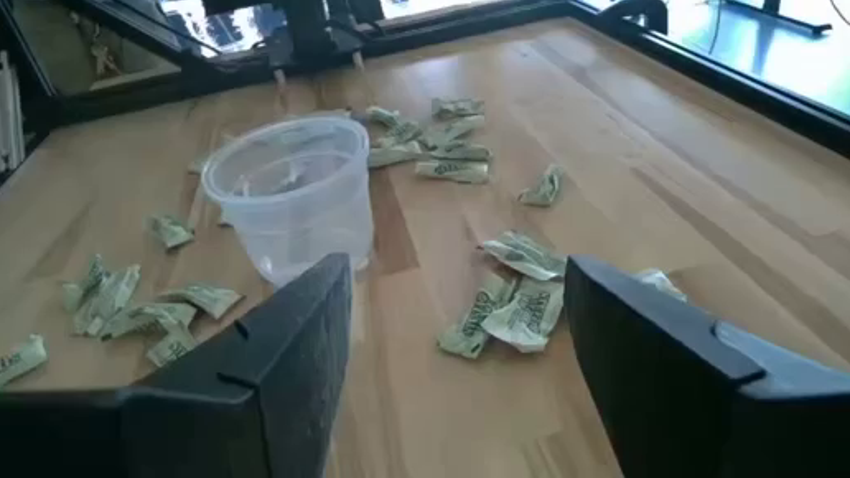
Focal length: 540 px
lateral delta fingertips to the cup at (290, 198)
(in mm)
Just about 79 mm to the left.
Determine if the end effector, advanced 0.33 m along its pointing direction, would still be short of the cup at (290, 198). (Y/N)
N
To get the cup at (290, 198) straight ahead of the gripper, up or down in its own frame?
It's down.
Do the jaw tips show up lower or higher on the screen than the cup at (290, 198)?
In the 2D image, the jaw tips appear lower than the cup at (290, 198).
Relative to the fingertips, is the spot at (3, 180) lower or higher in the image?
The spot at (3, 180) is higher in the image.
